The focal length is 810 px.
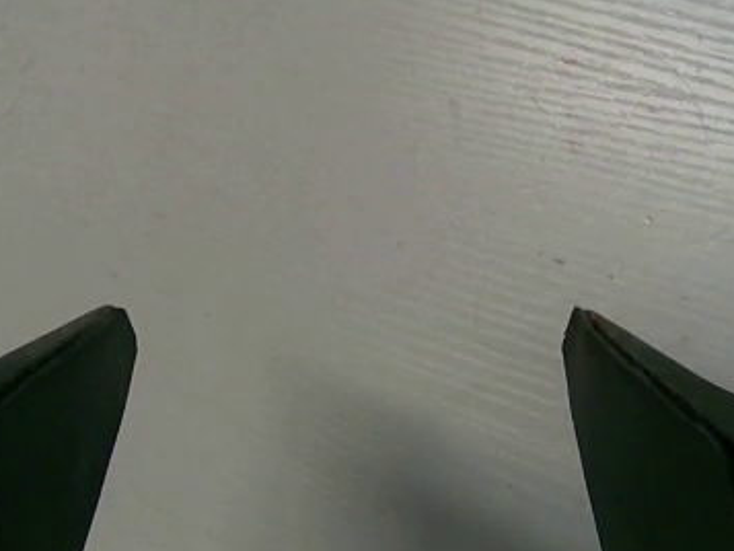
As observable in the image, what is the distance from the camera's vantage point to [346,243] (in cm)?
23.3

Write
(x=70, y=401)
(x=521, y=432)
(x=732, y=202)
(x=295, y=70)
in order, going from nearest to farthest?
(x=70, y=401)
(x=732, y=202)
(x=521, y=432)
(x=295, y=70)

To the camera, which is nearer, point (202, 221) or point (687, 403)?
point (687, 403)

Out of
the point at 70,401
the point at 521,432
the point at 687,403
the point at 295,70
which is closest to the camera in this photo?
the point at 687,403

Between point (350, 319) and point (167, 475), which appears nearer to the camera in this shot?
point (350, 319)

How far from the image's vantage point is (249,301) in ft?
0.811

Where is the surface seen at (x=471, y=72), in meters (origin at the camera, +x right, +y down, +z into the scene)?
(0.029, -0.055, 0.217)

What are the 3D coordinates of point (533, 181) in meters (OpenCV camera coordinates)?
(0.044, -0.025, 0.211)

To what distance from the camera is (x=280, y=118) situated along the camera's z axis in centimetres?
24.2

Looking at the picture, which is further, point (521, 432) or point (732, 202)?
point (521, 432)

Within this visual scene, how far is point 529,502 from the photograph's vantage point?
0.699 feet

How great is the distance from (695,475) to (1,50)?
28.0 centimetres

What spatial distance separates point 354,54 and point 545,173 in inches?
2.62

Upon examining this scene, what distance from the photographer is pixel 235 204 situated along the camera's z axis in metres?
0.249

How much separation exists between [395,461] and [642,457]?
12.7 cm

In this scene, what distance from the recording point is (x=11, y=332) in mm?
288

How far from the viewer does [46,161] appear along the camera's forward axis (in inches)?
11.02

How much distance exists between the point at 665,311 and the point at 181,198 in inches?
5.85

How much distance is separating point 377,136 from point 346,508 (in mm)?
107

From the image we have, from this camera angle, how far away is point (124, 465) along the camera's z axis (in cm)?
26.8

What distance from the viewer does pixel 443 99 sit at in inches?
8.68

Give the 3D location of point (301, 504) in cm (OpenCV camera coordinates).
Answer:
(-1.9, 6.7, 24.1)

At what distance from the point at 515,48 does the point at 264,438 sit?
5.31 inches
